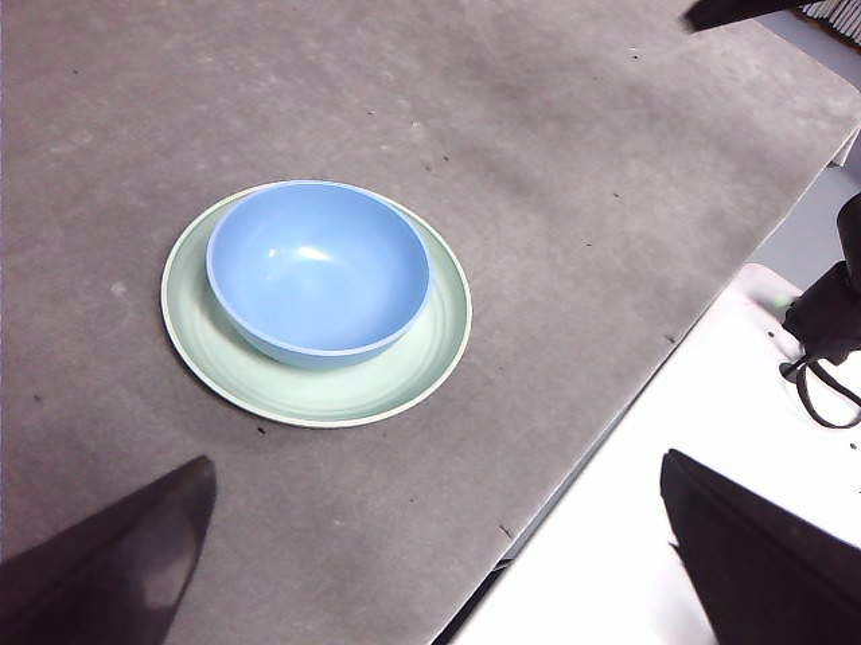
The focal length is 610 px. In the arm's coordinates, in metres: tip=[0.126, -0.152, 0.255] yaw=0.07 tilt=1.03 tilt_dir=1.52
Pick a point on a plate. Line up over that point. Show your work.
Plate: at (371, 390)
Spot straight below the gripper: below the image
Error right in the image ~ -0.001 m
Error up in the image ~ 0.158 m
Image right, in the arm's axes = (cos(yaw), sin(yaw)) = (cos(0.07), sin(0.07)) = (0.998, 0.070)
Image up, in the arm's axes = (-sin(yaw), cos(yaw)) = (-0.070, 0.998)
Move = error right * image right + error up * image up = -0.001 * (0.998, 0.070) + 0.158 * (-0.070, 0.998) = (-0.012, 0.158) m
Goal = tip + move = (0.126, -0.152) + (-0.012, 0.158) = (0.114, 0.006) m
Length of the move = sqrt((-0.012)**2 + 0.158**2) = 0.158 m
Lined up to begin with (within 0.02 m)? 0.158 >= 0.02, so no
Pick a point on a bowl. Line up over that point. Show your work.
Bowl: at (318, 268)
Spot straight below the gripper: below the image
Error right in the image ~ -0.047 m
Error up in the image ~ 0.252 m
Image right, in the arm's axes = (cos(yaw), sin(yaw)) = (cos(0.07), sin(0.07)) = (0.998, 0.070)
Image up, in the arm's axes = (-sin(yaw), cos(yaw)) = (-0.070, 0.998)
Move = error right * image right + error up * image up = -0.047 * (0.998, 0.070) + 0.252 * (-0.070, 0.998) = (-0.065, 0.248) m
Goal = tip + move = (0.126, -0.152) + (-0.065, 0.248) = (0.061, 0.096) m
Length of the move = sqrt((-0.065)**2 + 0.248**2) = 0.256 m
Lined up to begin with (within 0.02 m)? 0.256 >= 0.02, so no
